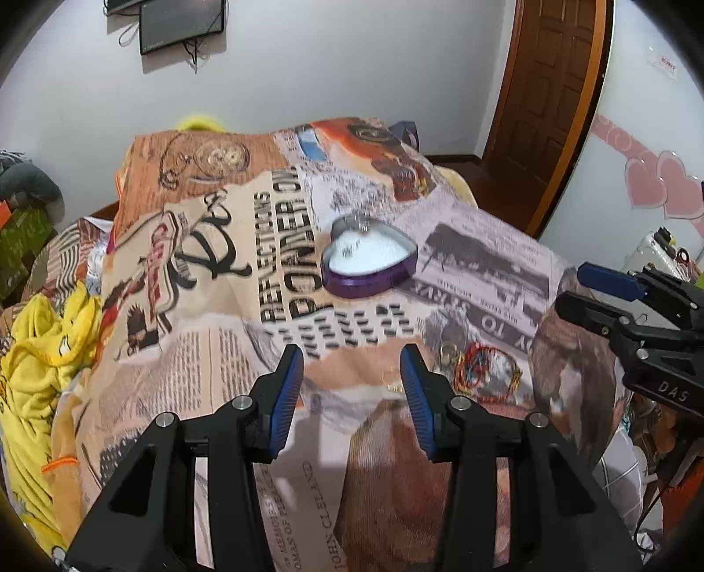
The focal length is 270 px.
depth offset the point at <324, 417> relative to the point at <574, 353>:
-4.2 centimeters
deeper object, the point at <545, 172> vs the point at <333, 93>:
The point at <545, 172>
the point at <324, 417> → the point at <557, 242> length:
136.4 centimeters
